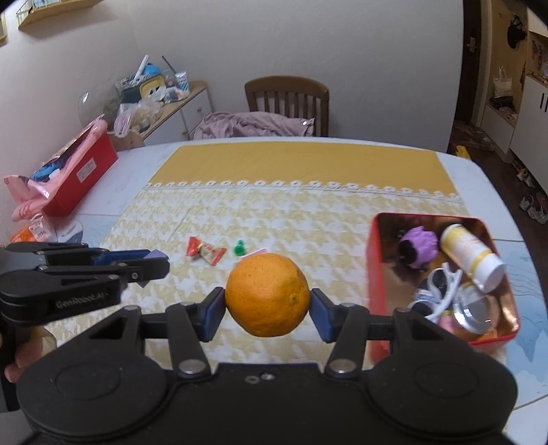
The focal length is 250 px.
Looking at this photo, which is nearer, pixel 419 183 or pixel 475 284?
pixel 475 284

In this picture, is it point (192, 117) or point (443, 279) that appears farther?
point (192, 117)

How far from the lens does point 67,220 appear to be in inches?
20.87

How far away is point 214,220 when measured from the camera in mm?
433

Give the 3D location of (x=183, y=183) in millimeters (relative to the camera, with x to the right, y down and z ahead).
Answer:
(-185, -108, 527)

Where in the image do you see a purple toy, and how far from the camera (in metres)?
(420,243), 0.279 metres

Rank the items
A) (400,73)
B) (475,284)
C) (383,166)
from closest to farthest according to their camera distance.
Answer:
(475,284) → (383,166) → (400,73)

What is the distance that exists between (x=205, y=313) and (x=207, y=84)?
132.7 cm

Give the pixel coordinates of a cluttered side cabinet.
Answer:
(164, 99)

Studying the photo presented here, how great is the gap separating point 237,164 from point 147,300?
0.346 metres

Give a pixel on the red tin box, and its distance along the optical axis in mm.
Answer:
[377,294], 250 mm

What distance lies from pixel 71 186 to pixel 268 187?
55.2cm

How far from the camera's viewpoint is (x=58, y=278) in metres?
0.111

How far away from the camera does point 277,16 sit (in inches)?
32.06

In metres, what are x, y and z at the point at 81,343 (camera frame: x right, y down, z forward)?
(-0.054, 0.032, 0.054)

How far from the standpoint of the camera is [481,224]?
0.271m

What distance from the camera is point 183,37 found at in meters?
0.921

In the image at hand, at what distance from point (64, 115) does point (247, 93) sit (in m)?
0.843

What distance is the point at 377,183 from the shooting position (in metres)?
0.443

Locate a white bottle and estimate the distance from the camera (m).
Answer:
[471,253], 0.242 m

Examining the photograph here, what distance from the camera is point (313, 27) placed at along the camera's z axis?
32.65 inches
